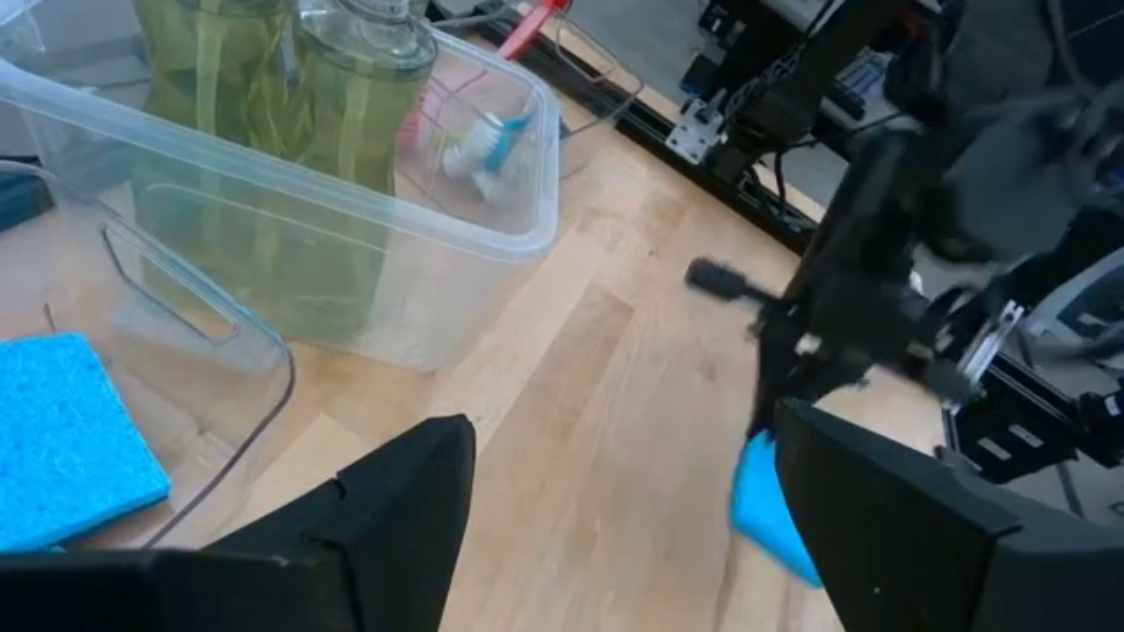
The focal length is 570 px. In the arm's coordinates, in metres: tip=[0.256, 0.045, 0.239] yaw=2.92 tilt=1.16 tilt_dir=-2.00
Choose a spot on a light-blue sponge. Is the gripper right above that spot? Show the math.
Light-blue sponge: pixel (83, 474)
Spot straight below the gripper: below the image
Gap right in the image: about -0.144 m
Gap up in the image: about 0.060 m
Image right, in the arm's axes = (cos(yaw), sin(yaw)) = (cos(2.92), sin(2.92)) = (-0.976, 0.220)
Image up, in the arm's axes = (-sin(yaw), cos(yaw)) = (-0.220, -0.976)
Move = gap right * image right + gap up * image up = -0.144 * (-0.976, 0.220) + 0.060 * (-0.220, -0.976) = (0.127, -0.090) m
Goal = tip + move = (0.256, 0.045) + (0.127, -0.090) = (0.383, -0.045) m
Distance to move = sqrt(0.127^2 + (-0.090)^2) = 0.156 m
Lined up (within 0.02 m)? 0.156 >= 0.02, so no
